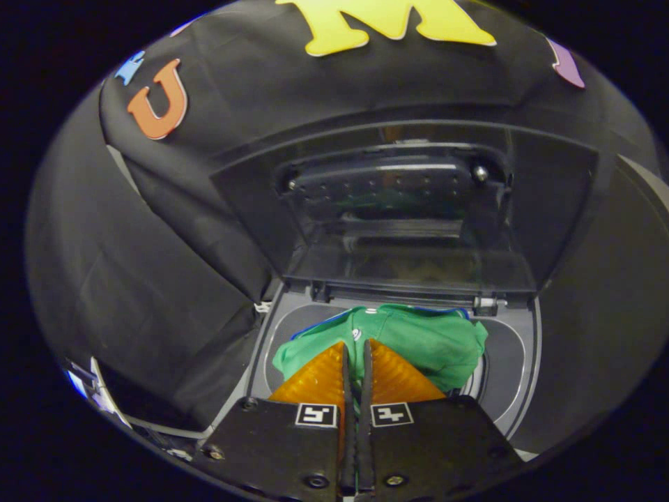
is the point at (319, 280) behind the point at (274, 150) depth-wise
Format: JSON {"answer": true}
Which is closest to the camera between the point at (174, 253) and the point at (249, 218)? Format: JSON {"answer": "point at (249, 218)"}
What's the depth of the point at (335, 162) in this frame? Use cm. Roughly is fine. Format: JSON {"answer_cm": 17}
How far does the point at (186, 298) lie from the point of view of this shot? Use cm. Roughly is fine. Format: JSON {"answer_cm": 82}
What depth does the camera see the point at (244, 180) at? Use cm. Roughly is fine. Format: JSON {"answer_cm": 20}
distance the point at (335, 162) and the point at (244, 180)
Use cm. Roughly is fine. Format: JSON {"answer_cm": 10}
